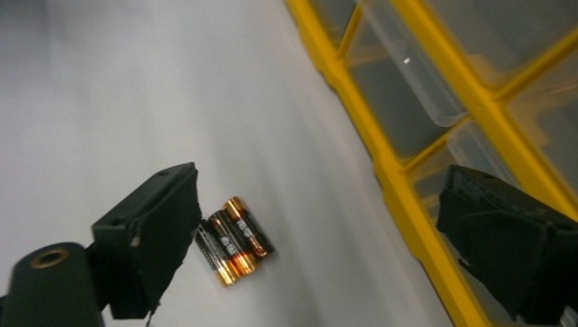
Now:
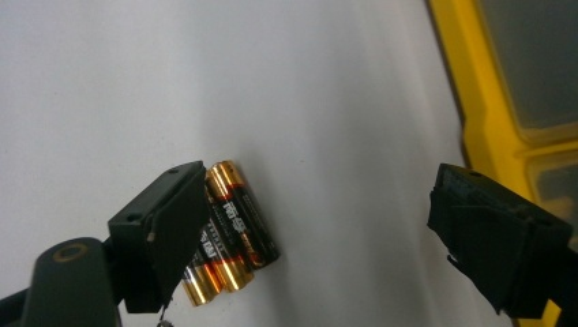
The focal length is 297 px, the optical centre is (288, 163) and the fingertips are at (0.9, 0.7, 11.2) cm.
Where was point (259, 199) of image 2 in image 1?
[257, 216]
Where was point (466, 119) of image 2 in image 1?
[373, 157]
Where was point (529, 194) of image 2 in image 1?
[413, 195]
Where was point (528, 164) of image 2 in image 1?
[407, 177]
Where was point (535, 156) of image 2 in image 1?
[408, 172]
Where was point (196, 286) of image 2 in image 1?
[225, 273]
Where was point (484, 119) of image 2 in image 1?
[379, 156]
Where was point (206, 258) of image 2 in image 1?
[229, 255]
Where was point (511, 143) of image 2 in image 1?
[396, 167]
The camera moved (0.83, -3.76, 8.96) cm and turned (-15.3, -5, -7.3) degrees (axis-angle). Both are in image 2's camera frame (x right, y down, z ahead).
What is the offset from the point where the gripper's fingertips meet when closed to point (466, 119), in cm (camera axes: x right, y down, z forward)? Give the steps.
Match in image 1: (373, 157)
Lens distortion: small
Without the rotation = (373, 157) rotated by (15.3, 5, 7.3) degrees = (411, 88)
Disparity in x = 411 - 466 = -55 px
Pixels from centre = 411 - 288 = 123 px
Depth = (focal length * move right - pixels from centre * move ahead) / disparity = (297 * 0.83 - 123 * 8.96) / (-55) = (246.51 - 1102.08) / (-55) = -855.57 / (-55) = 15.6 cm
Right of the camera = (x - centre x) * depth / focal length = (466 - 288) * 15.6 / 297 = 9.3 cm
Down from the camera = (y - centre y) * depth / focal length = (119 - 163) * 15.6 / 297 = -2.3 cm
From the fingertips = (right, down, depth) - fingertips = (9.3, -2.3, 15.6) - (0.9, 0.7, 11.2) = (8.4, -3.0, 4.4) cm
Between the fingers? no
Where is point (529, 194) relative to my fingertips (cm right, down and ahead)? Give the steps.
Match in image 1: (413, 195)
Lens distortion: small
Without the rotation = (413, 195) rotated by (15.3, 5, 7.3) degrees = (445, 133)
Disparity in x = 445 - 529 = -84 px
Pixels from centre = 445 - 288 = 157 px
Depth = (focal length * move right - pixels from centre * move ahead) / disparity = (297 * 0.83 - 157 * 8.96) / (-84) = (246.51 - 1406.72) / (-84) = -1160.21 / (-84) = 13.8 cm
Right of the camera = (x - centre x) * depth / focal length = (529 - 288) * 13.8 / 297 = 11.2 cm
Down from the camera = (y - centre y) * depth / focal length = (194 - 163) * 13.8 / 297 = 1.4 cm
From the fingertips = (right, down, depth) - fingertips = (11.2, 1.4, 13.8) - (0.9, 0.7, 11.2) = (10.3, 0.7, 2.6) cm
Between the fingers? no
